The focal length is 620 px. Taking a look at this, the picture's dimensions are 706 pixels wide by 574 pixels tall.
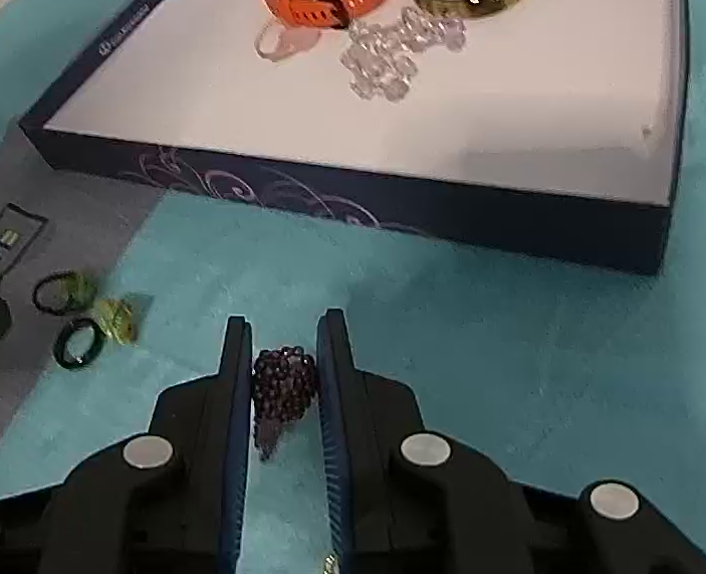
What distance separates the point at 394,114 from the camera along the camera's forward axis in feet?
0.790

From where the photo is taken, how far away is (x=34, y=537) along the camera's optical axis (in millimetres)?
69

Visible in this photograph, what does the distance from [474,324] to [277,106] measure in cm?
14.4

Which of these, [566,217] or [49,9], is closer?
[566,217]

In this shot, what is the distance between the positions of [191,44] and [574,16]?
212 millimetres

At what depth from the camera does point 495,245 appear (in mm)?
190

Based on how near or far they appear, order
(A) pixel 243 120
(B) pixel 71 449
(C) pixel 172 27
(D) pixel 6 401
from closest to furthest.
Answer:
(B) pixel 71 449
(D) pixel 6 401
(A) pixel 243 120
(C) pixel 172 27

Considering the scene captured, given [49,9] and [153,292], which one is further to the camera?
[49,9]

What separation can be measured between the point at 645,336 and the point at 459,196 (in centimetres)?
6.8

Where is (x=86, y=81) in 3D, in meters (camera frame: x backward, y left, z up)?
(-0.306, 0.148, 0.112)

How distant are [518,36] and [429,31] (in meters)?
0.044

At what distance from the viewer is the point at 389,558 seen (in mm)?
73

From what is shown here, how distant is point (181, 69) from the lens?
31.2 cm

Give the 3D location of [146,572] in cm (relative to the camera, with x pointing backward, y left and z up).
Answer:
(-7.0, 2.5, -3.7)

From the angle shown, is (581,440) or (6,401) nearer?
(581,440)

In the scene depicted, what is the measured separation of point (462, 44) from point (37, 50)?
34.3 cm

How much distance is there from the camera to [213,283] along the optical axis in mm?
222

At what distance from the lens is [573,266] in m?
0.181

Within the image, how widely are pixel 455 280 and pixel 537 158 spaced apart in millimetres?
56

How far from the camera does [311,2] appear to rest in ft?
0.910

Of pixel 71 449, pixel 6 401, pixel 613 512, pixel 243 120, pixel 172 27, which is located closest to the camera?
pixel 613 512

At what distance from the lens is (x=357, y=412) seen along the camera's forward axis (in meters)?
0.093

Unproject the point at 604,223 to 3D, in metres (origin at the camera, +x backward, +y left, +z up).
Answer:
(-0.159, -0.069, 0.015)
